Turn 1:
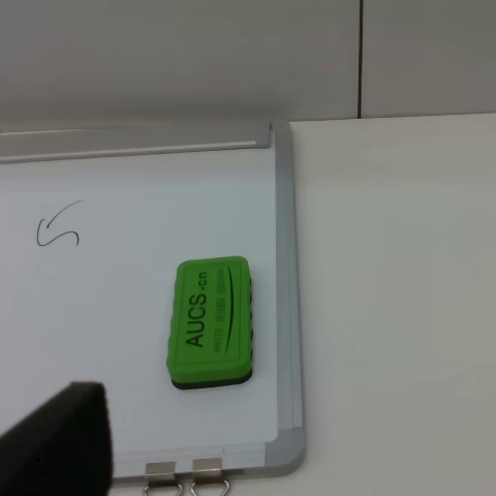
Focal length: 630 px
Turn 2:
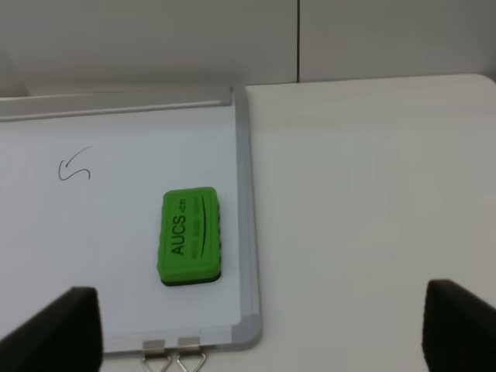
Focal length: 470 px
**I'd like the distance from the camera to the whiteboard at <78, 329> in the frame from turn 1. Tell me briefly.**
Estimated at 48.6 cm.

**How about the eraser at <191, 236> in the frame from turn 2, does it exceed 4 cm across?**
yes

